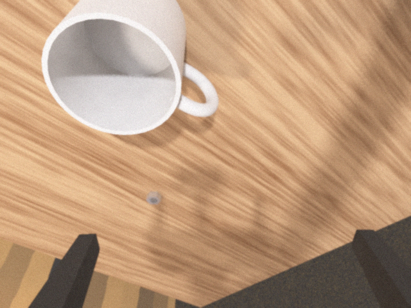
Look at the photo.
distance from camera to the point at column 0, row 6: 24 centimetres
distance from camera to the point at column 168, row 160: 36 centimetres
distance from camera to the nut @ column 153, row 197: 39 centimetres
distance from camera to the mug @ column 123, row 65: 27 centimetres
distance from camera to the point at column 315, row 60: 27 centimetres
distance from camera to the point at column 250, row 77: 28 centimetres
